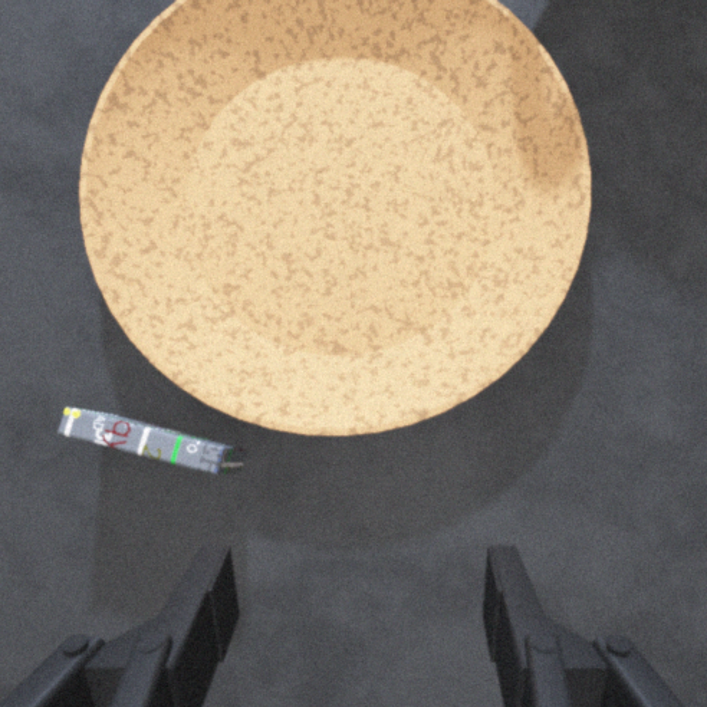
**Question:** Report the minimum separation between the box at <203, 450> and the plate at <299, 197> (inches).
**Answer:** 0.4

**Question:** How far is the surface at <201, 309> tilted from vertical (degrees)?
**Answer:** 62

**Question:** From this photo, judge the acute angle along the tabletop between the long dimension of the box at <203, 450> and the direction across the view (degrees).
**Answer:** 15

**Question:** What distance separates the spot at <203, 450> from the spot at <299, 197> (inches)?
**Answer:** 4.0

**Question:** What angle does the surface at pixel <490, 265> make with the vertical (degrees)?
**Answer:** 65

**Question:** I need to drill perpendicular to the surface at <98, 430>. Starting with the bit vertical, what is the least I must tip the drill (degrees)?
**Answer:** 0

